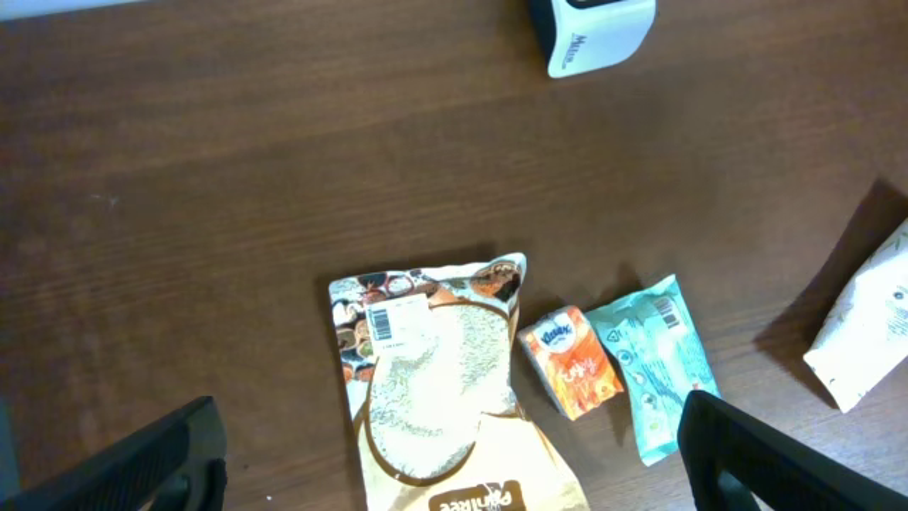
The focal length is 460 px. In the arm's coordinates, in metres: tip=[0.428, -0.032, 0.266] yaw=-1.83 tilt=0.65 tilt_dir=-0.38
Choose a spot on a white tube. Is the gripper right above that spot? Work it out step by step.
White tube: pixel (859, 348)
Where the gripper would land: (421, 366)
Gap right in the image ≈ 0.349 m
Gap up in the image ≈ 0.016 m
Image right, in the arm's axes = (cos(yaw), sin(yaw)) = (cos(-1.83), sin(-1.83)) = (-0.256, -0.967)
Image up, in the arm's axes = (-sin(yaw), cos(yaw)) = (0.967, -0.256)
Move = gap right × image right + gap up × image up = 0.349 × (-0.256, -0.967) + 0.016 × (0.967, -0.256) = (-0.074, -0.342) m
New position = tip + move = (0.428, -0.032) + (-0.074, -0.342) = (0.354, -0.374) m
Distance to move = √((-0.074)² + (-0.342)²) = 0.350 m
Lined up (within 0.02 m)? 0.350 ≥ 0.02, so no
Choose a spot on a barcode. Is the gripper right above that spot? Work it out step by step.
Barcode: pixel (663, 304)
Where the gripper would land: (421, 366)
Gap right in the image ≈ 0.189 m
Gap up in the image ≈ 0.049 m
Image right, in the arm's axes = (cos(yaw), sin(yaw)) = (cos(-1.83), sin(-1.83)) = (-0.256, -0.967)
Image up, in the arm's axes = (-sin(yaw), cos(yaw)) = (0.967, -0.256)
Move = gap right × image right + gap up × image up = 0.189 × (-0.256, -0.967) + 0.049 × (0.967, -0.256) = (-0.001, -0.195) m
New position = tip + move = (0.428, -0.032) + (-0.001, -0.195) = (0.427, -0.227) m
Distance to move = √((-0.001)² + (-0.195)²) = 0.195 m
Lined up (within 0.02 m)? 0.195 ≥ 0.02, so no
